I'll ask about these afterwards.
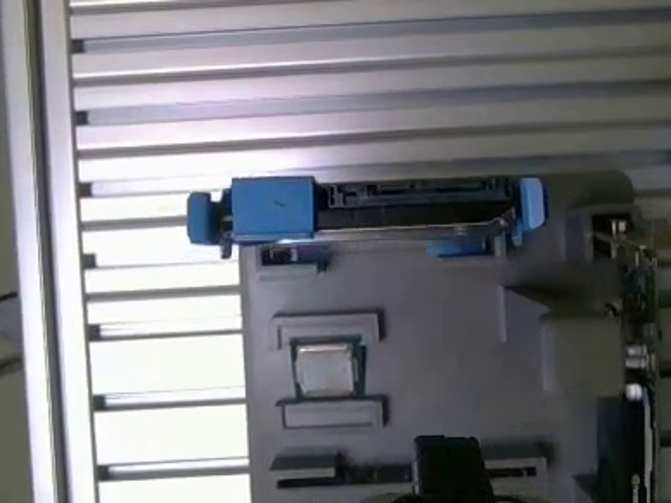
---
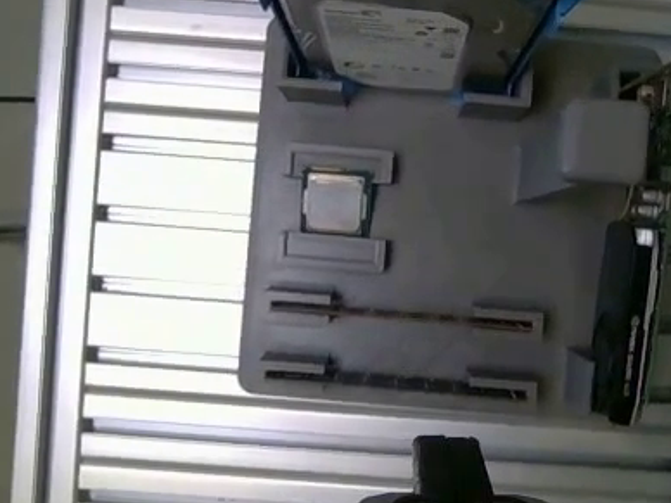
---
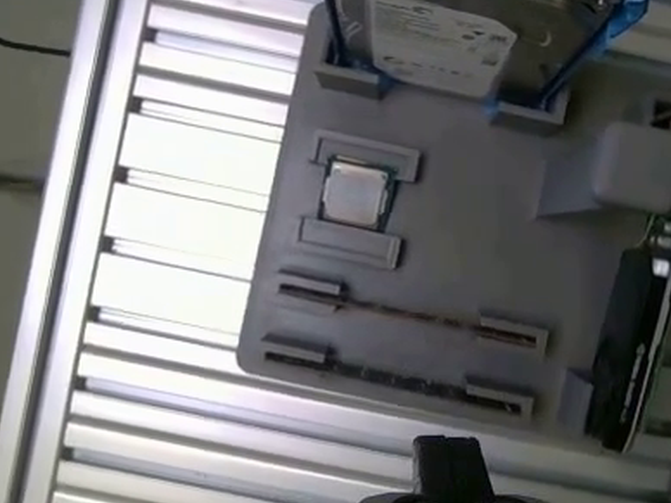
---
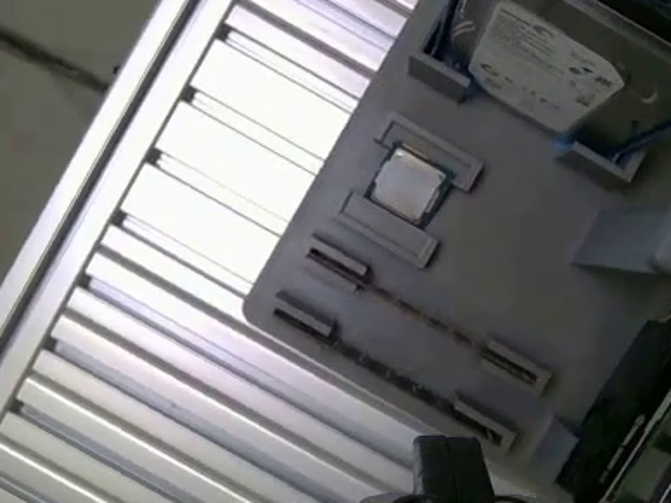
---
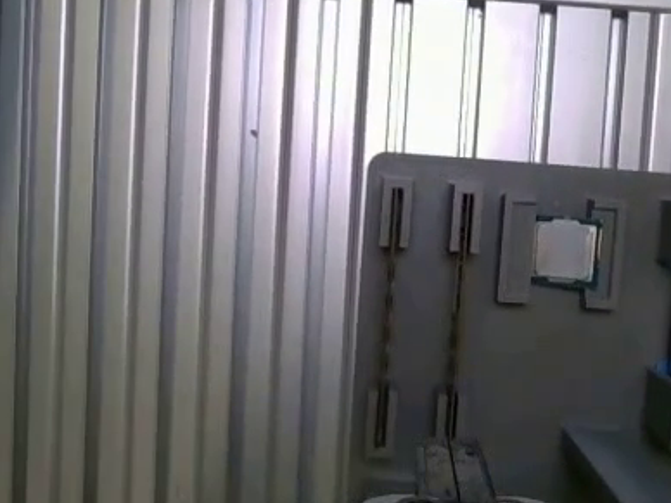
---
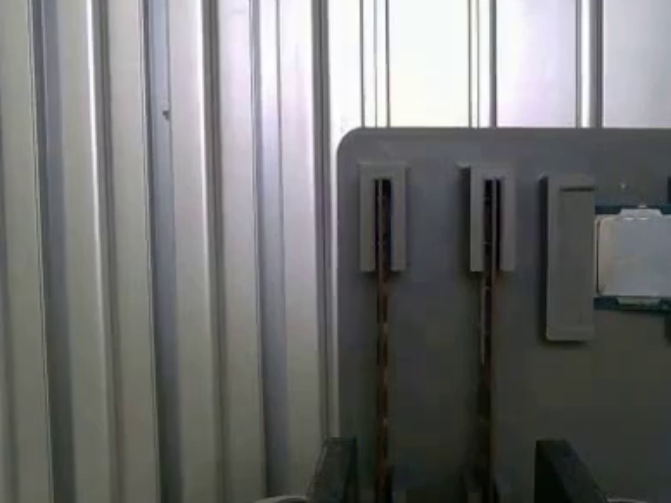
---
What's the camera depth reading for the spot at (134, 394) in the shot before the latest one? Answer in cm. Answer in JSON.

{"value_cm": 38.7}

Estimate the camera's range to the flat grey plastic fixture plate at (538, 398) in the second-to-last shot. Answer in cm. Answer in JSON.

{"value_cm": 36.4}

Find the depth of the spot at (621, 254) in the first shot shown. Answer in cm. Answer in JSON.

{"value_cm": 30.4}

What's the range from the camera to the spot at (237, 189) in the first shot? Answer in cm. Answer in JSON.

{"value_cm": 22.4}

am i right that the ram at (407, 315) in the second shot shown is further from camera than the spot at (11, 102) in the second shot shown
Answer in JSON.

{"value": false}

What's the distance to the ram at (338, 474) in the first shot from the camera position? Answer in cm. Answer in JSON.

{"value_cm": 36.1}

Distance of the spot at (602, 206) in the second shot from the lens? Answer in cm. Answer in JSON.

{"value_cm": 35.8}

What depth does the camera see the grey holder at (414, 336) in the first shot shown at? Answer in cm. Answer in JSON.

{"value_cm": 36.9}

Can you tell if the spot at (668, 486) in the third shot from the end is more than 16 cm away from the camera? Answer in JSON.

{"value": true}

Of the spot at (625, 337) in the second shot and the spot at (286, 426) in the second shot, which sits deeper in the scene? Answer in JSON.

{"value": "spot at (286, 426) in the second shot"}

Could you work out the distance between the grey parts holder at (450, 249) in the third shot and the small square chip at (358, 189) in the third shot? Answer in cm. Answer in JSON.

{"value_cm": 5.9}

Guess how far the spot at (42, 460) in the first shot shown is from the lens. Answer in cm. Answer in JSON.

{"value_cm": 39.4}

